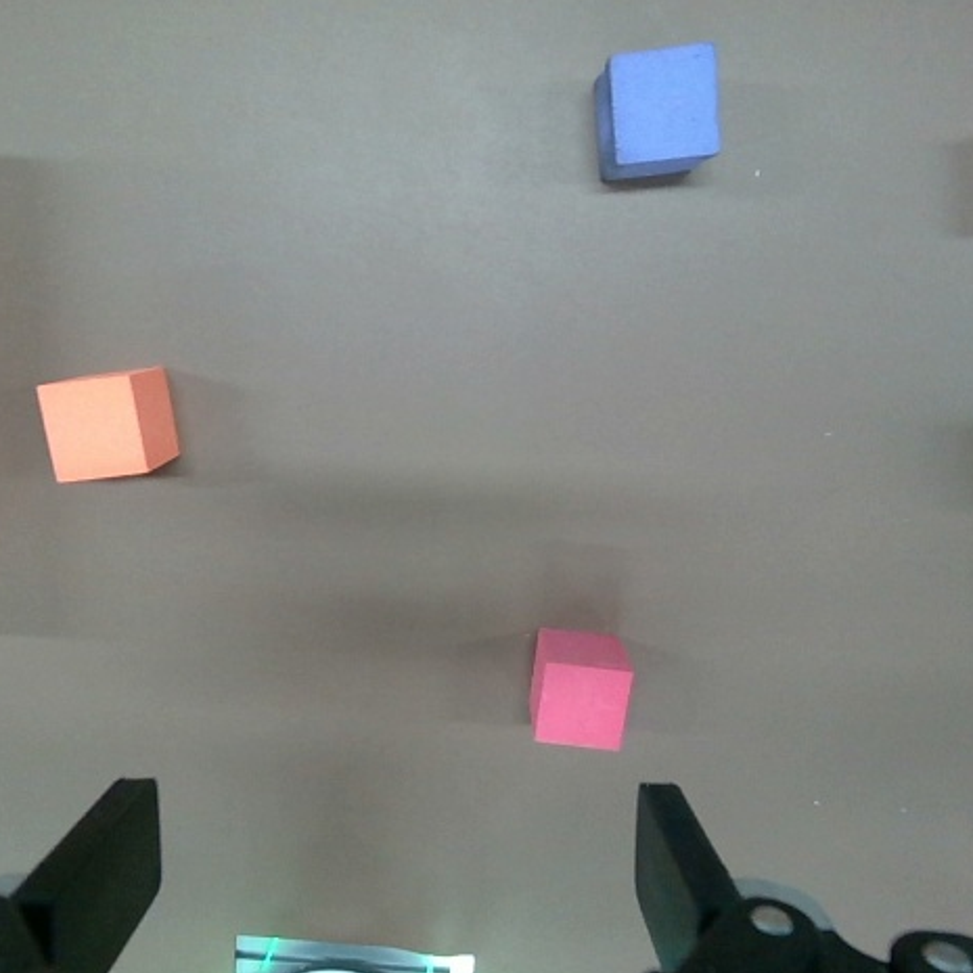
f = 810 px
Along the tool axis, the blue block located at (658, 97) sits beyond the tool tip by 31 cm.
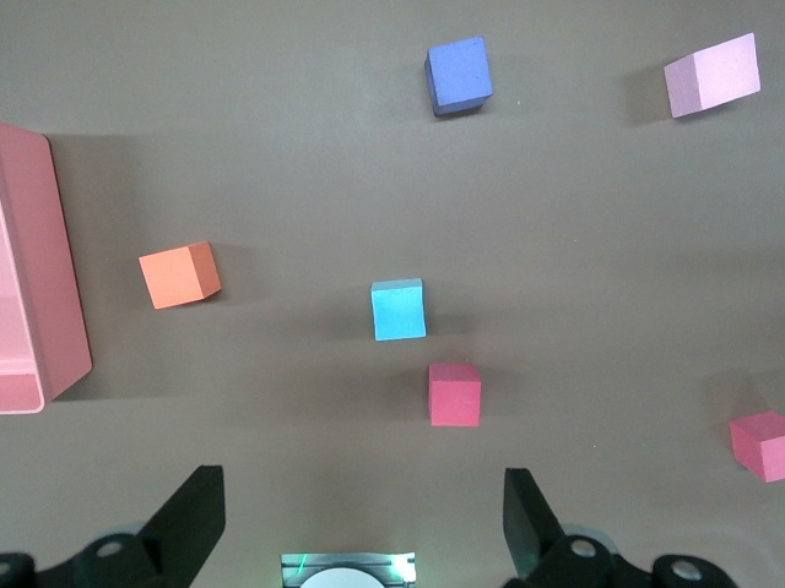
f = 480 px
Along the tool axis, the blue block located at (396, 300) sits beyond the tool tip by 38 cm.
